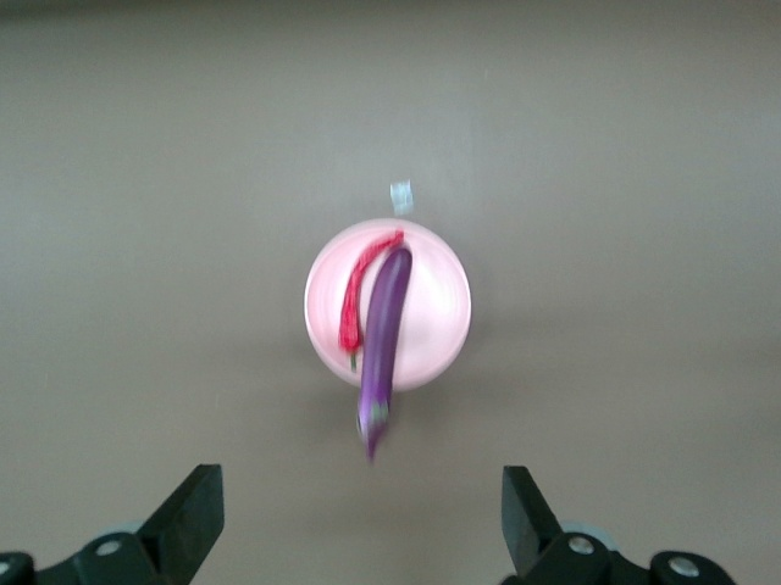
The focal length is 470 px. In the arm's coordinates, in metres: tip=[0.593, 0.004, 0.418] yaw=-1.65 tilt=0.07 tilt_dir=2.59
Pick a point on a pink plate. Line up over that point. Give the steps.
Pink plate: at (437, 305)
Going straight down, the gripper lands at: (396, 300)
Error right in the picture ≈ 0.050 m
Error up in the picture ≈ -0.010 m
Picture right, in the arm's axes = (cos(yaw), sin(yaw)) = (cos(-1.65), sin(-1.65)) = (-0.079, -0.997)
Picture up, in the arm's axes = (-sin(yaw), cos(yaw)) = (0.997, -0.079)
Move = error right × picture right + error up × picture up = 0.050 × (-0.079, -0.997) + (-0.010) × (0.997, -0.079) = (-0.014, -0.049) m
New position = tip + move = (0.593, 0.004) + (-0.014, -0.049) = (0.579, -0.045) m
Distance to move = √((-0.014)² + (-0.049)²) = 0.051 m
Already lined up (within 0.02 m)? 0.051 ≥ 0.02, so no
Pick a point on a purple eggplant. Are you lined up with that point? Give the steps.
Purple eggplant: at (386, 304)
Going straight down, the gripper lands at: (396, 300)
Error right in the picture ≈ -0.012 m
Error up in the picture ≈ -0.004 m
Picture right, in the arm's axes = (cos(yaw), sin(yaw)) = (cos(-1.65), sin(-1.65)) = (-0.079, -0.997)
Picture up, in the arm's axes = (-sin(yaw), cos(yaw)) = (0.997, -0.079)
Move = error right × picture right + error up × picture up = -0.012 × (-0.079, -0.997) + (-0.004) × (0.997, -0.079) = (-0.003, 0.012) m
New position = tip + move = (0.593, 0.004) + (-0.003, 0.012) = (0.590, 0.016) m
Distance to move = √((-0.003)² + 0.012²) = 0.012 m
Lined up (within 0.02 m)? 0.012 < 0.02, so yes
